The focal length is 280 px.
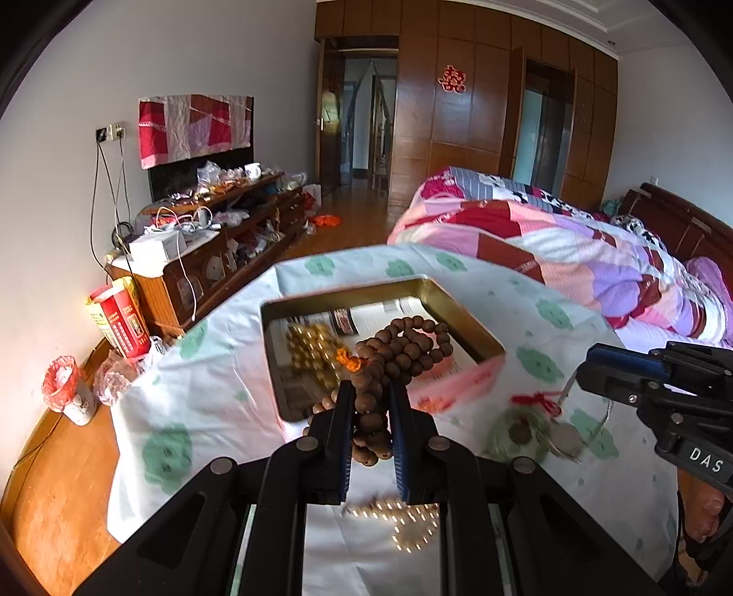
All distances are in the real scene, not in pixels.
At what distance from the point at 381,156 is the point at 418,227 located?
3859mm

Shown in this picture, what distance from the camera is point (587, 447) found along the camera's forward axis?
0.605 ft

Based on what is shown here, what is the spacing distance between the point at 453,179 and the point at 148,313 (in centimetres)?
163.5

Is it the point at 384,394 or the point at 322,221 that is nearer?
the point at 384,394

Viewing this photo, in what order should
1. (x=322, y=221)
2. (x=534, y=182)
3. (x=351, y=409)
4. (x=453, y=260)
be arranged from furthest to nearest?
1. (x=534, y=182)
2. (x=322, y=221)
3. (x=453, y=260)
4. (x=351, y=409)

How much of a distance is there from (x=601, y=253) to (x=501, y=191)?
723mm

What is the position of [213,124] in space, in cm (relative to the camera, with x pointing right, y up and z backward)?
(-87.6, 107.0, -112.8)

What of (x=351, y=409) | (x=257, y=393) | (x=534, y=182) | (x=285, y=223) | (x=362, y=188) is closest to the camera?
(x=351, y=409)

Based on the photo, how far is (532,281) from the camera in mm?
417

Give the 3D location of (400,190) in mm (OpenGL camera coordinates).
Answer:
(351, 1427, -2991)

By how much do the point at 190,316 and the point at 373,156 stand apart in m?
4.020

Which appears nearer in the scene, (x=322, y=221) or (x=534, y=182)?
(x=322, y=221)

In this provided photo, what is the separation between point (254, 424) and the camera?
202 mm

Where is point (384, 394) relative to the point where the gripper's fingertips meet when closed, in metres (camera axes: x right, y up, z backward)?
(0.006, 0.002, 0.017)

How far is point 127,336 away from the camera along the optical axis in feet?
2.852

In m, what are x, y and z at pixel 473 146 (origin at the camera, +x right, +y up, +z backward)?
(1.112, 1.802, -2.460)

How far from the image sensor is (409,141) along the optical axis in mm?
2620

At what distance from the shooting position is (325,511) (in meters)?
0.154

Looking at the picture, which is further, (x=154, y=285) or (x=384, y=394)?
(x=154, y=285)

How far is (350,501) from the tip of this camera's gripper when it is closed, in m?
0.099

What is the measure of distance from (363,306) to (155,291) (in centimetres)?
104.8

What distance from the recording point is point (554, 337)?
312 millimetres

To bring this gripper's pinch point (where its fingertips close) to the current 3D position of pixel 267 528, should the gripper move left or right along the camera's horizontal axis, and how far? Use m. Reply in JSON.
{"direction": "left", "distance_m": 0.022}

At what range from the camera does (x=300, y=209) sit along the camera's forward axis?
78.87 inches

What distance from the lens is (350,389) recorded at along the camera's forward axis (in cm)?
10.9

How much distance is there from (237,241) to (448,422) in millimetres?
1542

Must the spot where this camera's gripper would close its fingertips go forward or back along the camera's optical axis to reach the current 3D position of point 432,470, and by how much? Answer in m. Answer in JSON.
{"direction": "back", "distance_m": 0.060}
